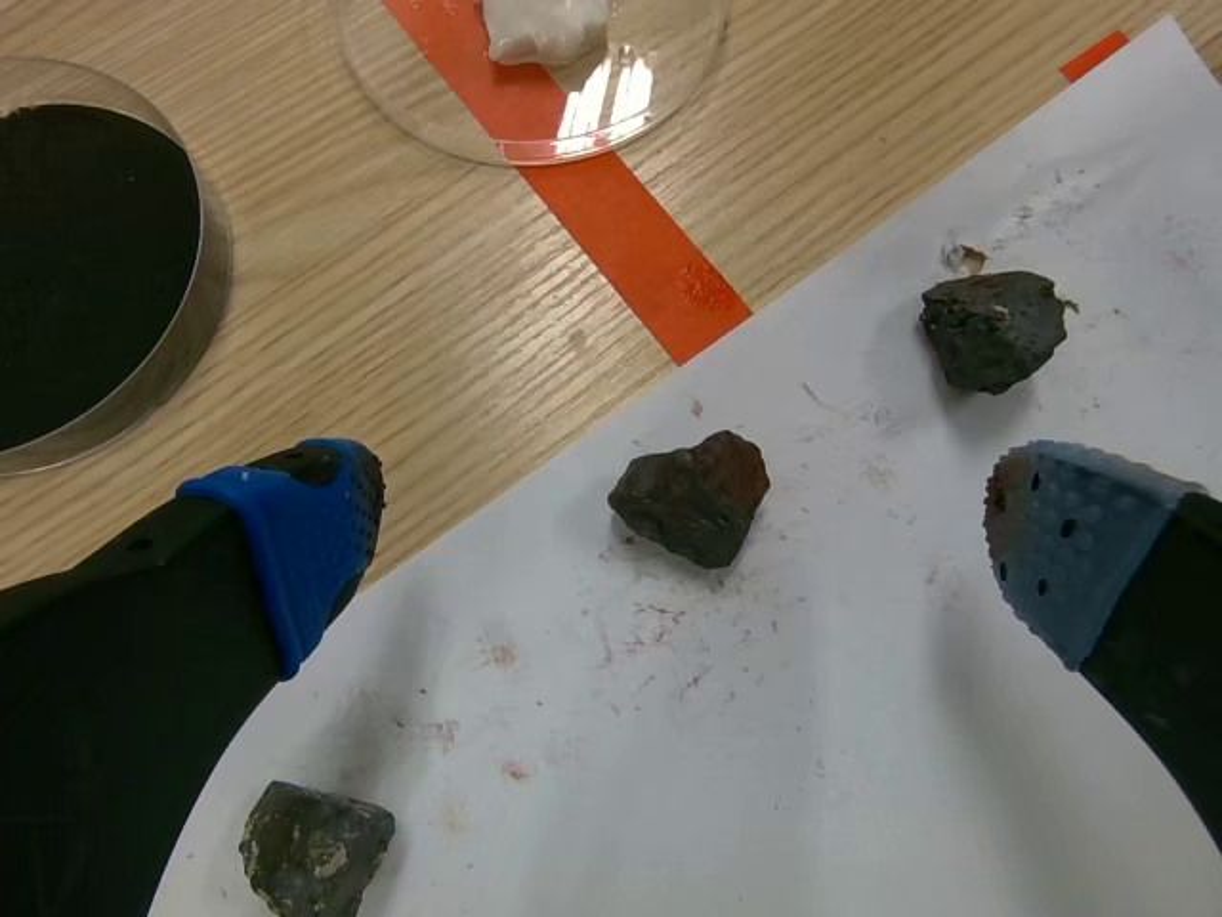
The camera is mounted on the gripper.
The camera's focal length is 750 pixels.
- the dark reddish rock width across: 2.4 cm.
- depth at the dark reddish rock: 13.2 cm.
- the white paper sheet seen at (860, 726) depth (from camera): 13.9 cm.
